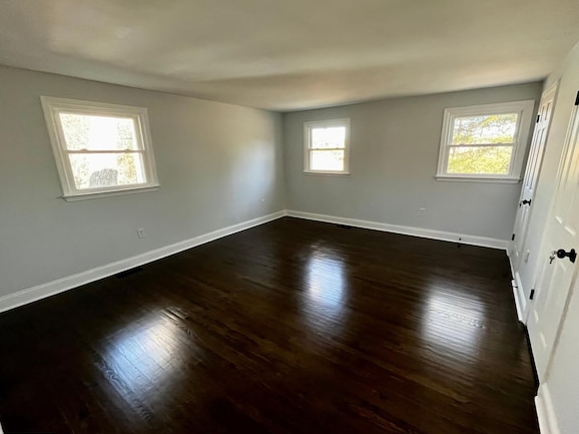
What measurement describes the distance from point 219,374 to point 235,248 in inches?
99.5

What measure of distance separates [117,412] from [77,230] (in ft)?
7.74

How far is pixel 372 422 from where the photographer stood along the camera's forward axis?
57.0 inches

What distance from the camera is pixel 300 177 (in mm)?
5855

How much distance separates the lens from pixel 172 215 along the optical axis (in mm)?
4060

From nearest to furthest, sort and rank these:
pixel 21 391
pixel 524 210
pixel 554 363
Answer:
pixel 554 363 < pixel 21 391 < pixel 524 210

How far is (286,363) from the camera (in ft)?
6.22

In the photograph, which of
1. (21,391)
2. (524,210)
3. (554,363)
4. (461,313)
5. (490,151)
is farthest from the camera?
(490,151)

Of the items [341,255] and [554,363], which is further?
[341,255]

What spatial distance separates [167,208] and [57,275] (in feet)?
4.83

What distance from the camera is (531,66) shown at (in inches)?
102

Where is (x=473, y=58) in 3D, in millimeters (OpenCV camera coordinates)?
(1735, -1489, 2359)

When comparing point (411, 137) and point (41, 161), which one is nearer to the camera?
point (41, 161)

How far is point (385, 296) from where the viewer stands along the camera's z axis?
2.71 metres

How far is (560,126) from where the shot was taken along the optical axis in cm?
210

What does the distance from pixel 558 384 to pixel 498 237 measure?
318 centimetres

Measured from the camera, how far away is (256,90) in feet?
11.6

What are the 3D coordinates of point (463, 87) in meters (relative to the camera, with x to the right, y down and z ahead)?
(2.44, -1.80, 3.50)

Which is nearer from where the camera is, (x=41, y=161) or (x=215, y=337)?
(x=215, y=337)

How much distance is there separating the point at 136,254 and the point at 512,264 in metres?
5.09

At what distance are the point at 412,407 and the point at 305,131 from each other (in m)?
5.00

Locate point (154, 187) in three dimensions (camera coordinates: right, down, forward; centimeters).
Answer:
(-193, -42, 377)

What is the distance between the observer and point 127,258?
11.8 feet
